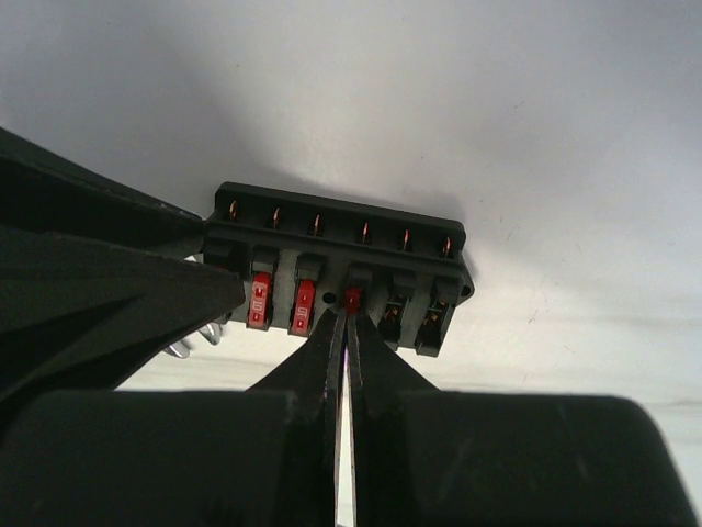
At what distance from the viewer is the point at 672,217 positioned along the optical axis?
6.36 inches

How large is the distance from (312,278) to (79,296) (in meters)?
0.07

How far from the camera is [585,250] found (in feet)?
0.56

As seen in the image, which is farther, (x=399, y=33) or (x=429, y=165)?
(x=429, y=165)

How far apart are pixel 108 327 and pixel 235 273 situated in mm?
49

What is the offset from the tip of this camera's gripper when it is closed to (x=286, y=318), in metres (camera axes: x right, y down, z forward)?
(-0.020, 0.002, 0.018)

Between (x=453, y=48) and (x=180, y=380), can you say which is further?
(x=180, y=380)

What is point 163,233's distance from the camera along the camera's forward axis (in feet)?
0.49

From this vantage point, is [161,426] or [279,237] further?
[279,237]

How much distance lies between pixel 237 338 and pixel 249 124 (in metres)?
0.10

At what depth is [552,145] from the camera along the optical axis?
0.15 meters

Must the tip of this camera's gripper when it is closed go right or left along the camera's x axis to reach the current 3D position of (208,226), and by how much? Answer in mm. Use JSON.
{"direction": "left", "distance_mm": 45}

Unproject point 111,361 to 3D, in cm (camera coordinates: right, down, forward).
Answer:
(-6.9, 2.7, 12.1)

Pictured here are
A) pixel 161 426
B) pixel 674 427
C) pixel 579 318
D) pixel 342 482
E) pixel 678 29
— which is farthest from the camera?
pixel 342 482

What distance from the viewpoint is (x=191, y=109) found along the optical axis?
0.15 m

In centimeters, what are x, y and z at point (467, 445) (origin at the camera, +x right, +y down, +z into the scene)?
(0.8, 1.3, 3.1)

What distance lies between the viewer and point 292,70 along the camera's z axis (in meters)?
0.14

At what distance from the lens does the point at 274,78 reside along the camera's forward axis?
0.471ft

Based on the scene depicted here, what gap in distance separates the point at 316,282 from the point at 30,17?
12.6 cm

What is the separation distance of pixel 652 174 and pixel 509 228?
52mm

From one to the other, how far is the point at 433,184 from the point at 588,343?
0.11 metres

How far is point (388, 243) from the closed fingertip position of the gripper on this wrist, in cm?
3.3

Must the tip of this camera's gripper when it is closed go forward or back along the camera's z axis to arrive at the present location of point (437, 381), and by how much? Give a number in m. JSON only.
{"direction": "forward", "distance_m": 0.062}

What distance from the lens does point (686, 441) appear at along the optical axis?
0.22m

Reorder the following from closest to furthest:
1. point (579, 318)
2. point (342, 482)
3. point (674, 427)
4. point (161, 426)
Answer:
point (161, 426), point (579, 318), point (674, 427), point (342, 482)

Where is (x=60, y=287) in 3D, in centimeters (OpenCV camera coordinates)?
(-6.7, 0.5, 9.7)

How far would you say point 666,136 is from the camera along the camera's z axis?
0.15 metres
